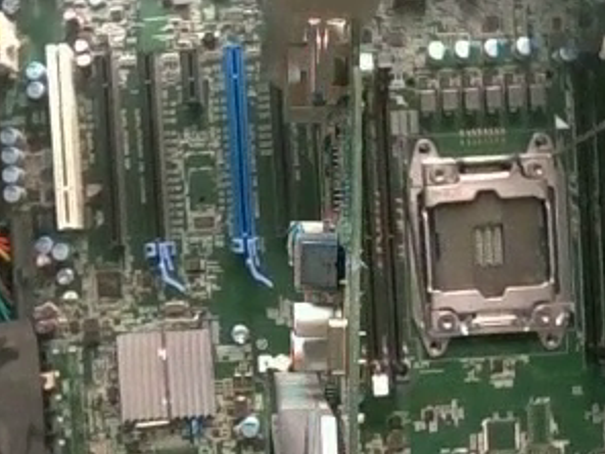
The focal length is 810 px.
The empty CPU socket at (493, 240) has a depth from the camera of 387 mm.
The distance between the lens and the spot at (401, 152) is 389 mm.
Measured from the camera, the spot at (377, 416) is 385 mm away.
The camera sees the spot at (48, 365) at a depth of 379 mm.
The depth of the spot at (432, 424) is 386 mm.
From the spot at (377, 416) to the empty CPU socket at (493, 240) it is 101 mm.
